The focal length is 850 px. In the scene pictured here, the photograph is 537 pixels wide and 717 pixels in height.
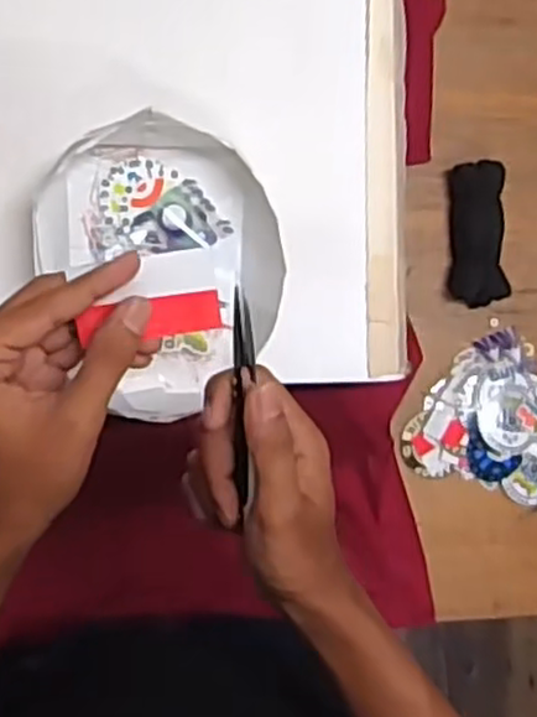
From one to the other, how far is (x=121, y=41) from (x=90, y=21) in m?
0.025

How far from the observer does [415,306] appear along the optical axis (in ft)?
2.672

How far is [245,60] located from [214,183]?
0.096 meters

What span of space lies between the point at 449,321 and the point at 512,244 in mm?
90

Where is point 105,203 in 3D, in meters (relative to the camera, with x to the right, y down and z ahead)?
(-0.114, -0.108, 0.589)

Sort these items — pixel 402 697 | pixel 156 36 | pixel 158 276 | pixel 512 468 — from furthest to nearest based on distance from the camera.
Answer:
pixel 512 468
pixel 156 36
pixel 402 697
pixel 158 276

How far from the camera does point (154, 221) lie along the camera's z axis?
58.6cm

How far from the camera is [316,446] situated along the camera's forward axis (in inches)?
17.24

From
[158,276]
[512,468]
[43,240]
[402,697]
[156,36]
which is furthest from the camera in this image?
[512,468]

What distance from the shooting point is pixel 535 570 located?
822 millimetres

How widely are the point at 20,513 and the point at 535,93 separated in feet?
2.137

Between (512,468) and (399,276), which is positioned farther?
(512,468)

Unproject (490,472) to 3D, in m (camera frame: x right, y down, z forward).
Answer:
(0.208, 0.107, 0.806)

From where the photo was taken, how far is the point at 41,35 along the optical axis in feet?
1.939

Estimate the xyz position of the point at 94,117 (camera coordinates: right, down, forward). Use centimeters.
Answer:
(-12.2, -16.9, 59.5)

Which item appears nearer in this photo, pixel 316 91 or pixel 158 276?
pixel 158 276

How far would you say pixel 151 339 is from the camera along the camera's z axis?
0.407 meters

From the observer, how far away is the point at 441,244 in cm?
81.0

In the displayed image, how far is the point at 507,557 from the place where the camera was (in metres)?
0.819

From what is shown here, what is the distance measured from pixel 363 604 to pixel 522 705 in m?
1.383

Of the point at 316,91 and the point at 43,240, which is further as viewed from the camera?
the point at 316,91

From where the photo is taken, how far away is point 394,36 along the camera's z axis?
0.629 meters

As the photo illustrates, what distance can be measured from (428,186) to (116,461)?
1.266ft
